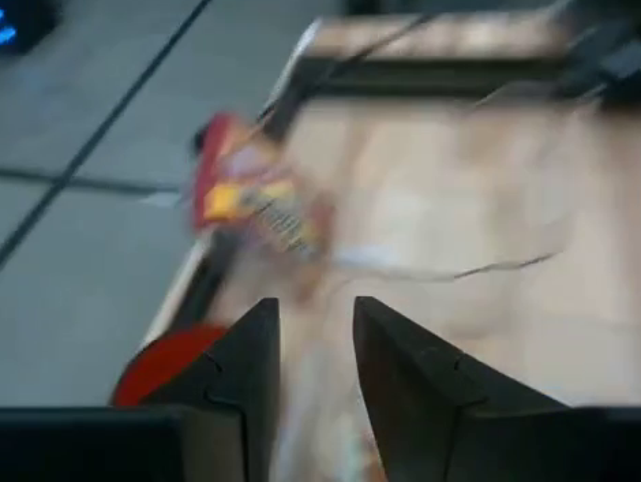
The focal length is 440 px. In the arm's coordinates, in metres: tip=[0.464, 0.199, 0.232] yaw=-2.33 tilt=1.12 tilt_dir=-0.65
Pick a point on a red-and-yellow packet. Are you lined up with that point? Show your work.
Red-and-yellow packet: pixel (251, 202)
Where the gripper would land if lowered straight down: below the image
Offset right in the image: about -0.062 m
Offset up in the image: about 0.193 m
Image right, in the arm's axes = (cos(yaw), sin(yaw)) = (cos(-2.33), sin(-2.33)) = (-0.688, -0.725)
Image up, in the arm's axes = (-sin(yaw), cos(yaw)) = (0.725, -0.688)
Move = offset right * image right + offset up * image up = -0.062 * (-0.688, -0.725) + 0.193 * (0.725, -0.688) = (0.183, -0.088) m
Goal = tip + move = (0.464, 0.199) + (0.183, -0.088) = (0.647, 0.111) m
Distance to move = sqrt(0.183^2 + (-0.088)^2) = 0.203 m
Lined up (within 0.02 m)? 0.203 >= 0.02, so no
